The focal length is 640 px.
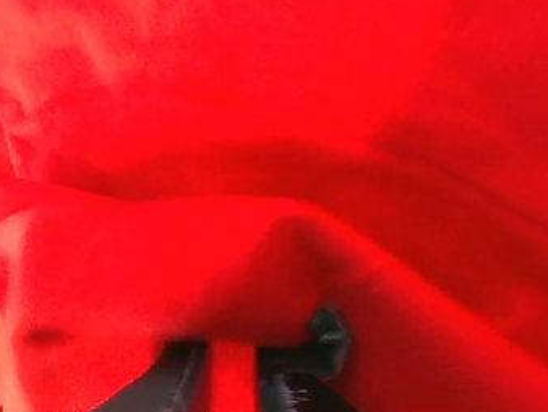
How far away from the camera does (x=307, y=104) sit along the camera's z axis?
0.12m

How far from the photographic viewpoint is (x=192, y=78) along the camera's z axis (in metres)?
0.13

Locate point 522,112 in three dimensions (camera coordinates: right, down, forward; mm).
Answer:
(35, -13, 93)

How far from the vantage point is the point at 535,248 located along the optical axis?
96 millimetres

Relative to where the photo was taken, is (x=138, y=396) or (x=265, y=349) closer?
(x=138, y=396)

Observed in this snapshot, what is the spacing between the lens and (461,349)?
105 millimetres

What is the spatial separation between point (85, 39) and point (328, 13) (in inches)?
2.70

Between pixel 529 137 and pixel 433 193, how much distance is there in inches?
0.70

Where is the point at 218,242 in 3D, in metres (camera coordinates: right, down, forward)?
(-0.011, 0.008, 0.128)

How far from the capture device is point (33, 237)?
150mm

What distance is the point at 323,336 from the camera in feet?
0.41

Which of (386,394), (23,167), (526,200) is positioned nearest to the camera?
(526,200)

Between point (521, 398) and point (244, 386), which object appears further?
point (244, 386)

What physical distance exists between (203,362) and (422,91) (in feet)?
0.23

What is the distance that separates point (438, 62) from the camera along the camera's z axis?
10.0cm

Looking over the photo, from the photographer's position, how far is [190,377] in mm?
109

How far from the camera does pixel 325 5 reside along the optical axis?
0.11 meters

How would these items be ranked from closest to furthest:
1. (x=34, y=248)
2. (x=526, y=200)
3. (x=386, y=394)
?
(x=526, y=200), (x=386, y=394), (x=34, y=248)

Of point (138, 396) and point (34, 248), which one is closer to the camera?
point (138, 396)

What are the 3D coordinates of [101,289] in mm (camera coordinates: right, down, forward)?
(-38, 18, 137)

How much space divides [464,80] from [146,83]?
7.2 centimetres

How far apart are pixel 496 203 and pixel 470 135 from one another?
0.01 metres

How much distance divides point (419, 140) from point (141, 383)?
0.06m
